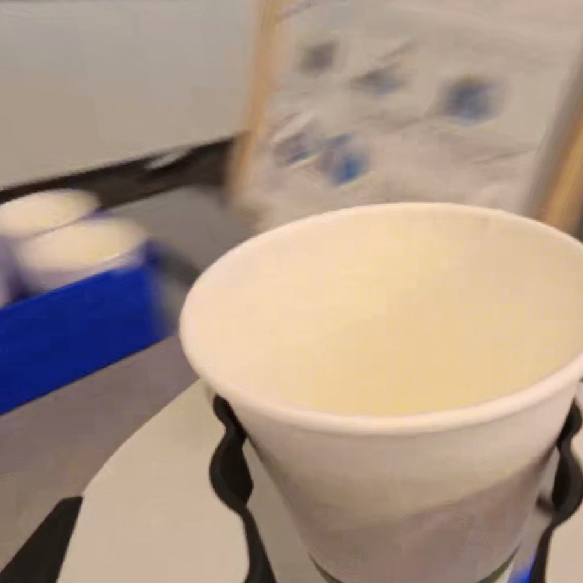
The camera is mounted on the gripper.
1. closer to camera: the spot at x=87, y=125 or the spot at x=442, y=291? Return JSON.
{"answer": "spot at x=442, y=291"}
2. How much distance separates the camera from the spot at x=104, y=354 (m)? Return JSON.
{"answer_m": 0.580}
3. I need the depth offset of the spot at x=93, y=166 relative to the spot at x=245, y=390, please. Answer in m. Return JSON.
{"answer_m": 3.151}
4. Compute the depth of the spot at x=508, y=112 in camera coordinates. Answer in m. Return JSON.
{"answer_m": 0.362}
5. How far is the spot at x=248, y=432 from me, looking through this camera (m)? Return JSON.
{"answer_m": 0.104}
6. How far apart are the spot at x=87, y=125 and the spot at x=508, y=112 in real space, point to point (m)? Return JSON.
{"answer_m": 3.087}
